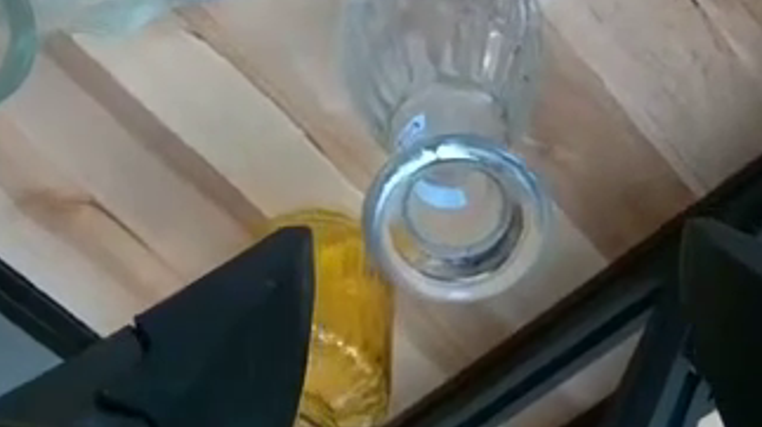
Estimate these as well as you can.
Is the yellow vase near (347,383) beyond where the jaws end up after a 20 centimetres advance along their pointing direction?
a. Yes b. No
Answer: b
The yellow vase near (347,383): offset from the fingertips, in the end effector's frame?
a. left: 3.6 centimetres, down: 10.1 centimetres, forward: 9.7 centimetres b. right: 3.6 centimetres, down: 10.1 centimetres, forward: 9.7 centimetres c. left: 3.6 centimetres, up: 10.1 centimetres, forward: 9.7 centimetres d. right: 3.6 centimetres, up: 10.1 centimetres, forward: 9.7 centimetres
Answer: a
